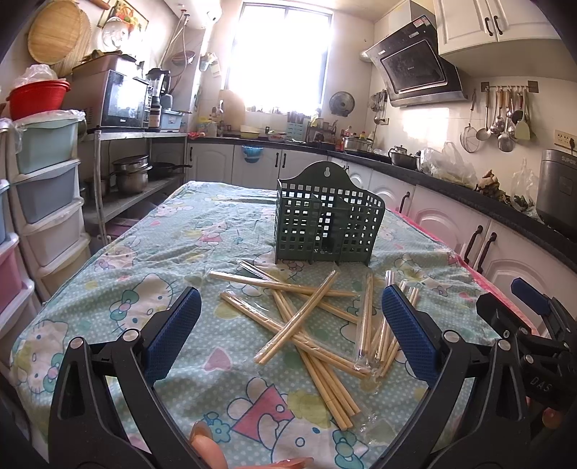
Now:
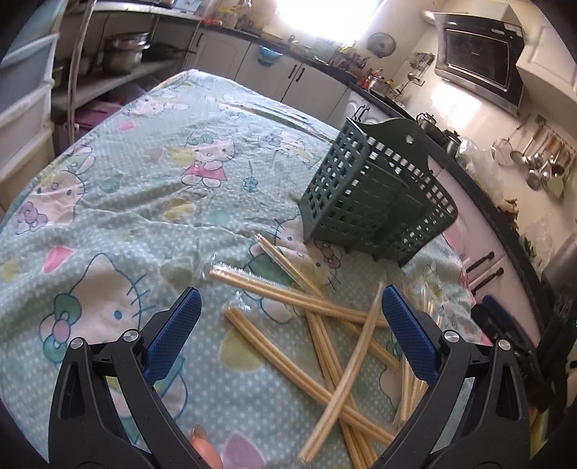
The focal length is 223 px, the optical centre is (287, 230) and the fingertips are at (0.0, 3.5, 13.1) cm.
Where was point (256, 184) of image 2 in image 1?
[241, 240]
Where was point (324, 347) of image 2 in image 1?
[282, 305]
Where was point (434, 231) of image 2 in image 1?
[377, 227]
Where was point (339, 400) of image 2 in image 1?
[290, 328]
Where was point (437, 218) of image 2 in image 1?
[375, 216]
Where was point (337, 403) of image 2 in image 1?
[288, 330]
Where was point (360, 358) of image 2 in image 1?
[309, 308]
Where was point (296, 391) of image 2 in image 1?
[262, 329]
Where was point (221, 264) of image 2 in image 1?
[217, 271]
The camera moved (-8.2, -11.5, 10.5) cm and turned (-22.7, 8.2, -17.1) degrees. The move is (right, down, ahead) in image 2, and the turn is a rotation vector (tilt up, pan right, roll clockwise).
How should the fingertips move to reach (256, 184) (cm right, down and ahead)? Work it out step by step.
Same point in image 1: (241, 240)
Lens distortion: small
Corrected for the turn = (241, 240) rotated by (22.7, -8.2, 17.1) degrees = (215, 126)
Disparity in y = 126 - 184 = -58 px
Pixels from centre = 126 - 230 = -104 px
Depth = (focal length × move down - pixels from centre × move ahead) / disparity = (223 × (-11.5) - (-104) × 10.5) / (-58) = (-2564.5 - (-1092)) / (-58) = -1472.5 / (-58) = 25.4 cm
Right of the camera ≈ -3.7 cm
Down from the camera ≈ -5.3 cm
From the fingertips = (right, down, depth) - fingertips = (-3.7, -5.3, 25.4) - (0.0, 3.5, 13.1) = (-3.7, -8.8, 12.3) cm
Between the fingers? no
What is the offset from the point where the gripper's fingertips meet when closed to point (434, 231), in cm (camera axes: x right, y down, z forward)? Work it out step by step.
Same point in image 1: (377, 227)
Lens distortion: too large to triangulate
Estimated depth ≈ 24.7 cm
Right of the camera ≈ 19.2 cm
Down from the camera ≈ 0.2 cm
From the fingertips = (right, down, depth) - fingertips = (19.2, 0.2, 24.7) - (0.0, 3.5, 13.1) = (19.2, -3.3, 11.6) cm
Between the fingers? no
